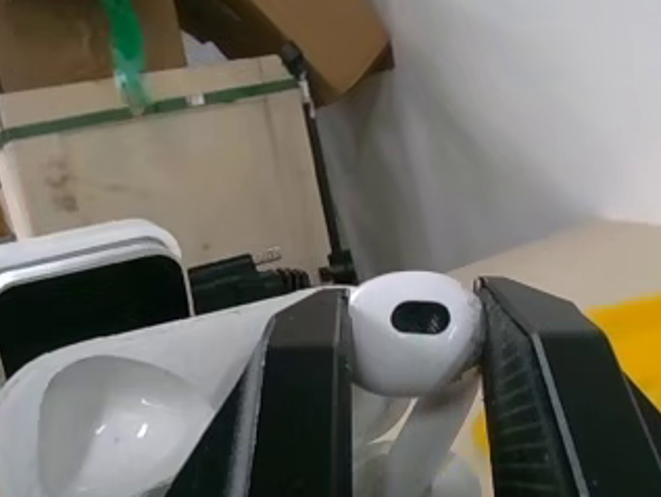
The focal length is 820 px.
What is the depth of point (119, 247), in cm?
18.9
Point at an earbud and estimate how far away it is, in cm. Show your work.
Location: (411, 318)
Edge pixels: (413, 272), (413, 395)
Size in the image = 395 − 272 = 123 px
Real size ≈ 1.5 cm
Distance = focal length × real size ÷ size in the image = 820 × 1.5 ÷ 123 = 10.0 cm
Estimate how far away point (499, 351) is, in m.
0.085
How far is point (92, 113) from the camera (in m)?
0.987
